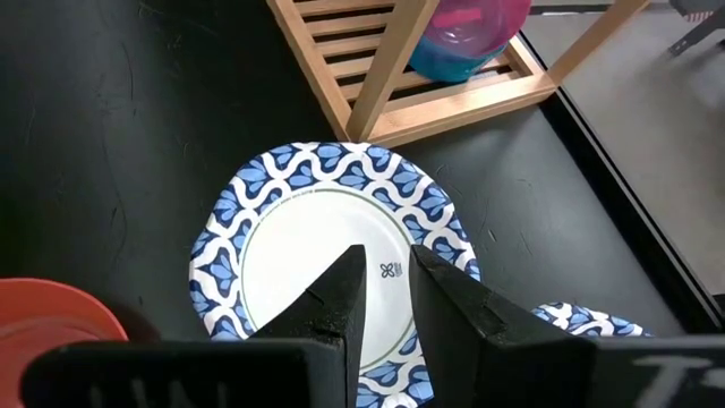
[INFO] pixel of the cyan bowl: (454, 62)
[INFO] the surface at (649, 88) depth estimate: 215.7 centimeters
[INFO] measured depth of the surface at (192, 32): 32.7 centimeters
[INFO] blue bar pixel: not in view
